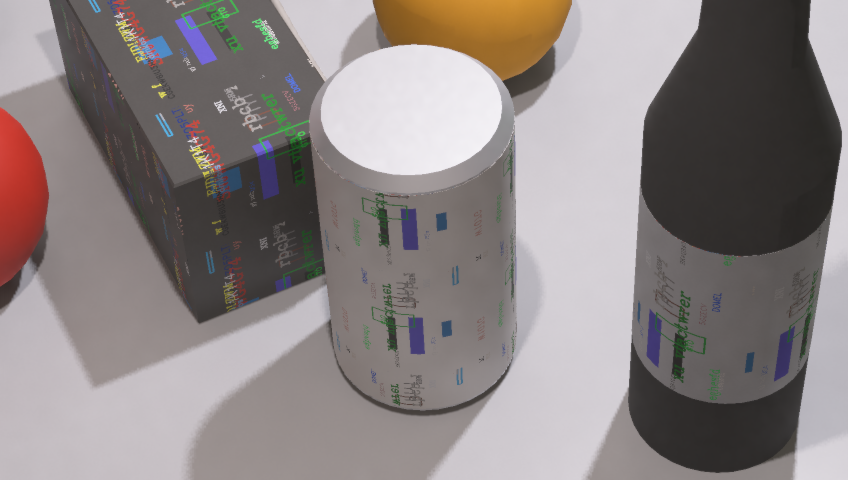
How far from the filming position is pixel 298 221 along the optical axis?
0.778m

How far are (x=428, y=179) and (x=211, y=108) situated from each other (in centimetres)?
11.9

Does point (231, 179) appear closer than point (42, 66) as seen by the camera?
Yes

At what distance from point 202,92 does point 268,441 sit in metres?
0.125

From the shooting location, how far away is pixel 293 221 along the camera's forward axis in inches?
30.59

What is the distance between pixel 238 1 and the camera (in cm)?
79.5

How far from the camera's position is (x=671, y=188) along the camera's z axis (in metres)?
0.647

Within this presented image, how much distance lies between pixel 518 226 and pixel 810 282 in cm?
16.3

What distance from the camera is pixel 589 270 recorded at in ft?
2.634

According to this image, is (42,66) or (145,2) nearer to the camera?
(145,2)

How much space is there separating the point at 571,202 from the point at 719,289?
16.4 centimetres

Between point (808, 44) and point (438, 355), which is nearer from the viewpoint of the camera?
point (808, 44)

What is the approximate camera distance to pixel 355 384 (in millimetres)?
766

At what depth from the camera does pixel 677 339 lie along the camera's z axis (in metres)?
0.695

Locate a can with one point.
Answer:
(418,223)

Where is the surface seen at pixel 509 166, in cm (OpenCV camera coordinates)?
(2.7, -2.4, 69.5)

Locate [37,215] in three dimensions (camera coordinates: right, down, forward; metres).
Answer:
(-0.139, -0.009, 0.780)

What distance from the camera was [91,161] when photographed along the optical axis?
2.784ft
